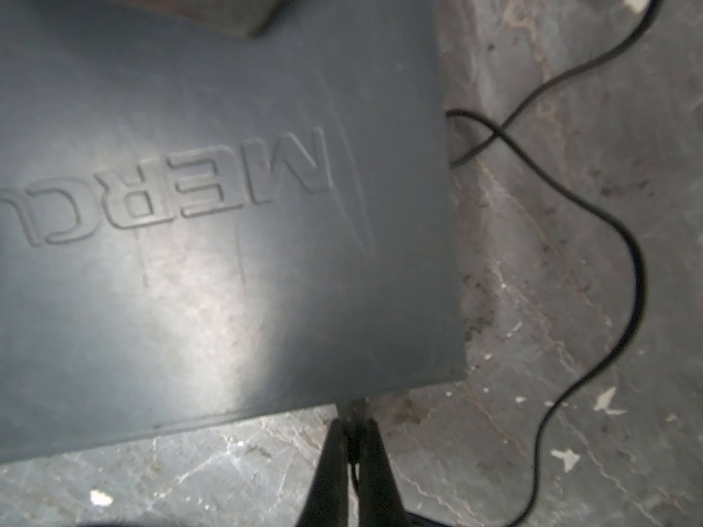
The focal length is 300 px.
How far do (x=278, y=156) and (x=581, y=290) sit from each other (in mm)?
98

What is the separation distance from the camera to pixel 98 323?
68 millimetres

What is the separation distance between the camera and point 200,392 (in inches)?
2.70

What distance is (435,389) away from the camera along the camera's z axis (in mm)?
99

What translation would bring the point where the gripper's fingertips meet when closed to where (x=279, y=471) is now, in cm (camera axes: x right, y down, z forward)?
(-2.6, 1.8, 1.1)

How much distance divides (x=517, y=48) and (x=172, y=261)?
0.326ft

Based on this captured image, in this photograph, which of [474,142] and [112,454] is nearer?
[474,142]

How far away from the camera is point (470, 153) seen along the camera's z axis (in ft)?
0.27

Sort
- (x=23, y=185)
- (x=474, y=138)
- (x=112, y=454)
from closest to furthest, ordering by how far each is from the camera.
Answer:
1. (x=23, y=185)
2. (x=474, y=138)
3. (x=112, y=454)

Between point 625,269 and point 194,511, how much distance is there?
16.6 centimetres

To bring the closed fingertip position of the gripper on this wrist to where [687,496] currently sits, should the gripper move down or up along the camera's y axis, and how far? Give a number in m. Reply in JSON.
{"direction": "down", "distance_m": 0.032}

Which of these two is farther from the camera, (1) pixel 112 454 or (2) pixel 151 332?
(1) pixel 112 454

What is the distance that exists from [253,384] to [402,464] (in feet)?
0.13

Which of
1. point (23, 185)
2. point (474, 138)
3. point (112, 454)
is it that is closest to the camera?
point (23, 185)

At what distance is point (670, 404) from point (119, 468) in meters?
0.19

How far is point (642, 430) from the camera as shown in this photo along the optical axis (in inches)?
4.09

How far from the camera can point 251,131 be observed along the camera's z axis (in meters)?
0.06

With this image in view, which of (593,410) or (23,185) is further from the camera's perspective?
(593,410)

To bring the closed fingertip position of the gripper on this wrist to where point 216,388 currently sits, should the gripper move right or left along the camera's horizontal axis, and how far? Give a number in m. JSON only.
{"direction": "left", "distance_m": 0.031}

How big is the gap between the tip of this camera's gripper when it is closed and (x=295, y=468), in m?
0.03

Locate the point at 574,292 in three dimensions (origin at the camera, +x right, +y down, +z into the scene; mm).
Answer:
(71, 9, 92)

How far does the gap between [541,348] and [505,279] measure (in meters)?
0.03

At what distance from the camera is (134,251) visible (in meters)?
0.07

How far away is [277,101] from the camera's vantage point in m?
0.06

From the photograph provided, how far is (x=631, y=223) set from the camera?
0.09 metres

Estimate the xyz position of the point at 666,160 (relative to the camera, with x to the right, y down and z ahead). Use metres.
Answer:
(0.091, -0.028, 0.084)

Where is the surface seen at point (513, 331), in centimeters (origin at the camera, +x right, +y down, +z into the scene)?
(5.3, 2.1, 9.5)
